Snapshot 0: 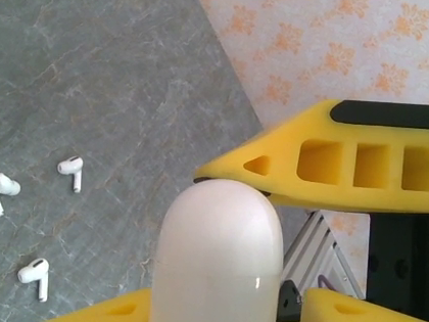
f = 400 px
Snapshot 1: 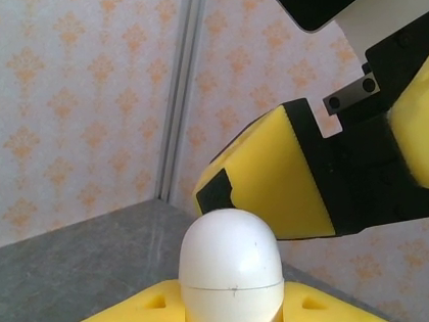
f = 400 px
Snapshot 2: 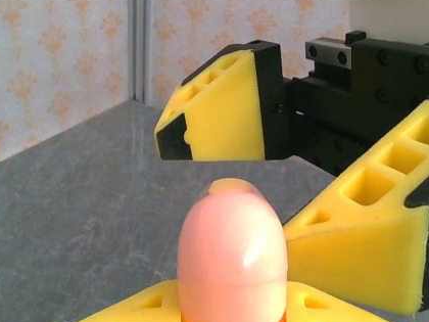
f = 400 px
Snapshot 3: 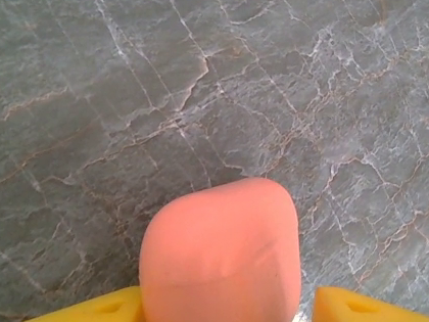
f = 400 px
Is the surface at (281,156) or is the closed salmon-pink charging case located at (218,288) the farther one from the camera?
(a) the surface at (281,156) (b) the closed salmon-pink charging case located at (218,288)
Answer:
(a) the surface at (281,156)
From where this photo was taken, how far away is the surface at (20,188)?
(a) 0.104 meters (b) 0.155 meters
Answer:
(a) 0.104 meters
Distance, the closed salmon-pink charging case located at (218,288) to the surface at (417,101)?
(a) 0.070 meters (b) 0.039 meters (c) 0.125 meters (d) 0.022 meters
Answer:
(c) 0.125 meters
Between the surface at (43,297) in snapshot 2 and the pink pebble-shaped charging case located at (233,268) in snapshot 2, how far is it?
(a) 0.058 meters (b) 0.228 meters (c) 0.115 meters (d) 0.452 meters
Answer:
(d) 0.452 meters
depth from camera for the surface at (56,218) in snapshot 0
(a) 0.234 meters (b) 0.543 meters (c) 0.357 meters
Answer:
(c) 0.357 meters
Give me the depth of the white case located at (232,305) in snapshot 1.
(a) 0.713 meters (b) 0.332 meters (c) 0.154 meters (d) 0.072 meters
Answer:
(d) 0.072 meters
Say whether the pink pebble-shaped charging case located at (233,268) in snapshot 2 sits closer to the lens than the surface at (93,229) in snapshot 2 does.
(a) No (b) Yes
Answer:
(b) Yes
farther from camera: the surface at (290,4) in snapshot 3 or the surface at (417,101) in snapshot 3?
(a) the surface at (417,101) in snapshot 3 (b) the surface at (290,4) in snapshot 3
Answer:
(a) the surface at (417,101) in snapshot 3
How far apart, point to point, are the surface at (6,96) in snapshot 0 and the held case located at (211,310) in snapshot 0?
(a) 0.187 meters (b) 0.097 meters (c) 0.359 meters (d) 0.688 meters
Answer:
(c) 0.359 meters
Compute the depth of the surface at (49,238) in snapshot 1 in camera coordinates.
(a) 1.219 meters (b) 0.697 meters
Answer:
(b) 0.697 meters
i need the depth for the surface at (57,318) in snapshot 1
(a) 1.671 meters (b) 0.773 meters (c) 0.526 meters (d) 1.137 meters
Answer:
(c) 0.526 meters
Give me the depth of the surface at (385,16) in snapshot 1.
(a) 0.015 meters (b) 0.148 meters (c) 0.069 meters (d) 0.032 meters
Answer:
(b) 0.148 meters
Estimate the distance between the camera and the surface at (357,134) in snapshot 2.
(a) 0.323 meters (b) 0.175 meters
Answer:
(b) 0.175 meters
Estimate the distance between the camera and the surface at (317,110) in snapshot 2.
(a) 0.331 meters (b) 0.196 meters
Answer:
(b) 0.196 meters
